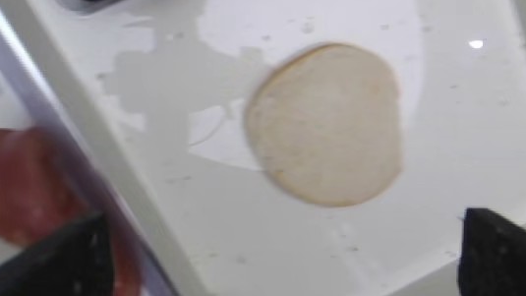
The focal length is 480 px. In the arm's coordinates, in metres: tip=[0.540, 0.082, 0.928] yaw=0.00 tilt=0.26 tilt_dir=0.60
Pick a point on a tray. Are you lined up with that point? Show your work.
Tray: pixel (295, 288)
Where the gripper would land: (228, 127)
Offset right in the picture: about 0.037 m
Offset up in the picture: about -0.101 m
Picture right, in the arm's axes = (cos(yaw), sin(yaw)) = (cos(0.00), sin(0.00)) = (1.000, 0.000)
Picture up, in the arm's axes = (-sin(yaw), cos(yaw)) = (0.000, 1.000)
Move = offset right * picture right + offset up * picture up = 0.037 * (1.000, 0.000) + (-0.101) * (0.000, 1.000) = (0.037, -0.101) m
Target = tip + move = (0.540, 0.082) + (0.037, -0.101) = (0.577, -0.019) m
Distance to move = sqrt(0.037^2 + (-0.101)^2) = 0.108 m
Lined up (within 0.02 m)? 0.108 >= 0.02, so no
